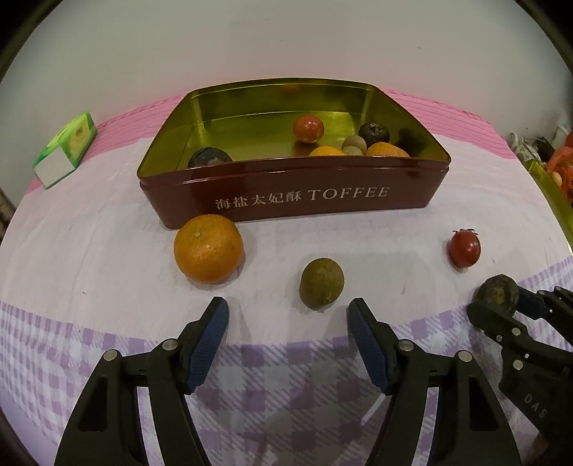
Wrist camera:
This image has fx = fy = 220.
Comparing the spot at (221, 199) and the spot at (232, 81), the more distant object is the spot at (232, 81).
Compared with the spot at (395, 115), the spot at (161, 93) is farther from the lens by 10.7cm.
The direct distance between the spot at (161, 93) and the spot at (221, 199) works out to 35.8cm.
The depth at the spot at (142, 81) is 26.0cm.
From the spot at (198, 365) to the spot at (395, 115) it is 26.4cm.
